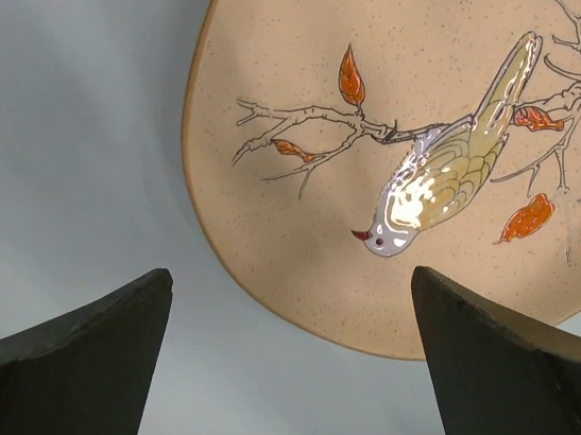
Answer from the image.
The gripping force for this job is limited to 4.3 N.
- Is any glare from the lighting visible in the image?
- Yes, a bright reflection on the painted bird
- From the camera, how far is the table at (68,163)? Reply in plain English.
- It's roughly 17.8 cm from the lens.
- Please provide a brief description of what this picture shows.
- A beige round item decorated with a bird, branches and orange leaves rests on a plain grey-blue surface, with two dark gripper fingers visible at the bottom.
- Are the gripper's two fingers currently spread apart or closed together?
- Spread apart
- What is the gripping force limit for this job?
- 4.3 N
